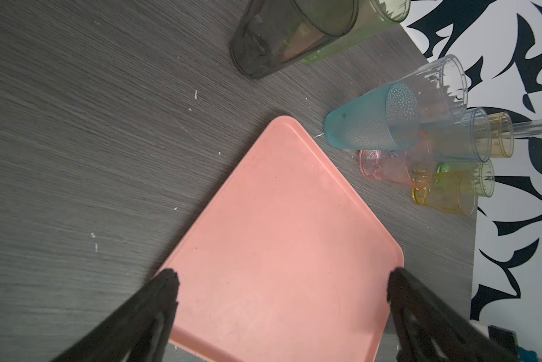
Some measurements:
please estimate depth for the salmon-pink tray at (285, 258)
I need it in inches. A rough figure will do. Number only.
Answer:
12
